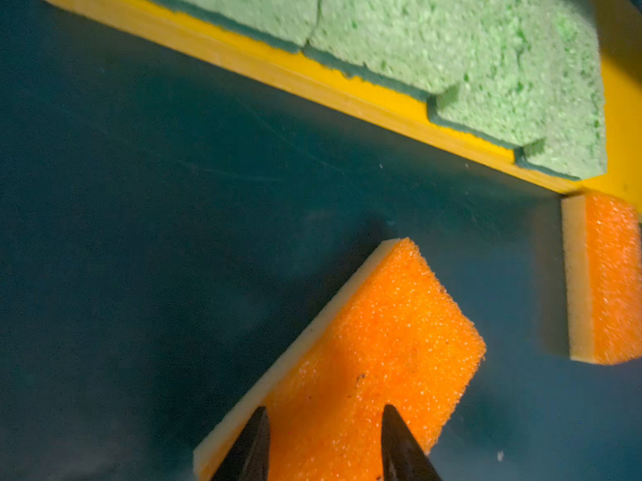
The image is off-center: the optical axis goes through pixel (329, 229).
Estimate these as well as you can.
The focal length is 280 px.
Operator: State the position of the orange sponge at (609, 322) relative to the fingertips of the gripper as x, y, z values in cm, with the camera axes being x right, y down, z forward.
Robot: (19.9, -0.9, 10.0)
